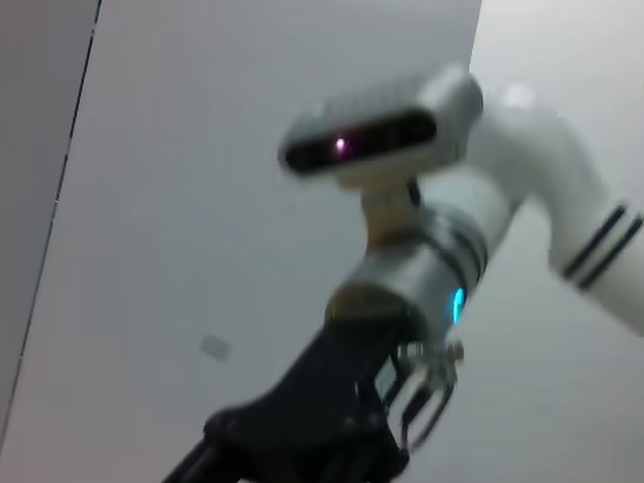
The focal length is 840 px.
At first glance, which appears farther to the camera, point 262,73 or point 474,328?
point 474,328

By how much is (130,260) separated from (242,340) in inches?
5.74

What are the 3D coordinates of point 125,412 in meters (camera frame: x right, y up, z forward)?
(-0.201, -0.175, 0.847)

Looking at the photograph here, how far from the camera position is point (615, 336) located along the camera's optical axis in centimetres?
269.7

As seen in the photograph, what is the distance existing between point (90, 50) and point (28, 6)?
13.2 cm

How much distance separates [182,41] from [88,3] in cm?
10.4

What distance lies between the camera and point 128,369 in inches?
33.57

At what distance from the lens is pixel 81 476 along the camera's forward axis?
840mm

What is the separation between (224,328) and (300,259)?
4.14 inches

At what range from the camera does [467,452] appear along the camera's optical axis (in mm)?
2668

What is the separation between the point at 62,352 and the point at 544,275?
6.902 ft

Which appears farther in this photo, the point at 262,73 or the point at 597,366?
the point at 597,366

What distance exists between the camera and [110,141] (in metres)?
0.89

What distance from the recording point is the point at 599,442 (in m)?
2.66

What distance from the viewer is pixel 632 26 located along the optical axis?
106.88 inches

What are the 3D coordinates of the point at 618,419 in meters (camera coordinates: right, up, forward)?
(0.925, -0.558, 2.669)

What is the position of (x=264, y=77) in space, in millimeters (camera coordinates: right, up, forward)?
(-60, 172, 888)

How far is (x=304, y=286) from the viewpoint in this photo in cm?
85.5

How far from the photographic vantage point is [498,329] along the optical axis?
8.876 feet

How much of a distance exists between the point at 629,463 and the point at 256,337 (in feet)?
7.06

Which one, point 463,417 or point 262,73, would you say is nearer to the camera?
point 262,73
